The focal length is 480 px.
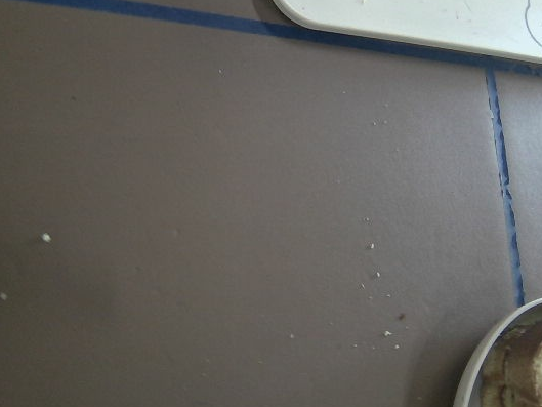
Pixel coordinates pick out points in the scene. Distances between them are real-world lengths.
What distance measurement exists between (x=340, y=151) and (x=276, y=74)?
0.07 m

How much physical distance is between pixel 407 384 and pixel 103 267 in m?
0.20

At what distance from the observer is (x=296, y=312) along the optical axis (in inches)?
11.31

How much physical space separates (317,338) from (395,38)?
21.8 centimetres

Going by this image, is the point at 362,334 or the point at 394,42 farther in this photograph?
the point at 394,42

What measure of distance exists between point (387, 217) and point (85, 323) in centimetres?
20.0

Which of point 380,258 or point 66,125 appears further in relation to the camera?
point 380,258

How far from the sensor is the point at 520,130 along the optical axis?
0.39 meters

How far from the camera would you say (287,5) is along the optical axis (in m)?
0.31

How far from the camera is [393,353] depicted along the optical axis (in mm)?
309

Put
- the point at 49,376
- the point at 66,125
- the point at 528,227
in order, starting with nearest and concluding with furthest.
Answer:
1. the point at 49,376
2. the point at 66,125
3. the point at 528,227

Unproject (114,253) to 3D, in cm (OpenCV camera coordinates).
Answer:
(-8.3, 2.7, 25.1)

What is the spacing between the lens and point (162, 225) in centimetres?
26.4

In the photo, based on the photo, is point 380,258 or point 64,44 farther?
point 380,258

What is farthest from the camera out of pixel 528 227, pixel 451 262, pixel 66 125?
pixel 528 227

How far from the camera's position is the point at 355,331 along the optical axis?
30.1 cm

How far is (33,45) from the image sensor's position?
25.2 centimetres

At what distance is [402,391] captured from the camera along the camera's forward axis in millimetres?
307

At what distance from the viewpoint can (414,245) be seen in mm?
331

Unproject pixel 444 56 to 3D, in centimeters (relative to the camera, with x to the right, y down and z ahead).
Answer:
(13.4, -11.4, 37.2)

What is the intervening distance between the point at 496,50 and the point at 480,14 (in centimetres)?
3.6

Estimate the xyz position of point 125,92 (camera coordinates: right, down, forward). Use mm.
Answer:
(-82, -63, 268)

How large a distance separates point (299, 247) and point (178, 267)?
76 mm
